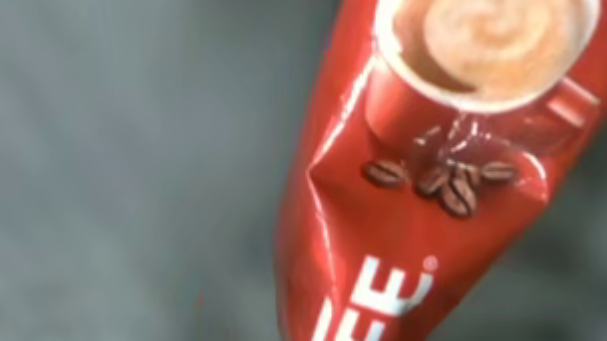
How much more distant than the spot at (408,80) is the spot at (100,240)? Tell me briefly. I'd say 5.3 cm.
How far back from the spot at (252,90) is the spot at (62,184) along the optical axis? Tell me briefly. Something like 2.0 cm.
Distance of the spot at (252,90) relative to the spot at (100,240)? Tell me briefly. roughly 4.5 cm
What depth does the camera see the spot at (60,50) at? Tell me briefly. 9.2 cm or so.
Say the depth of the spot at (8,134). Tell me briefly. The camera is 10.4 cm from the spot at (8,134).
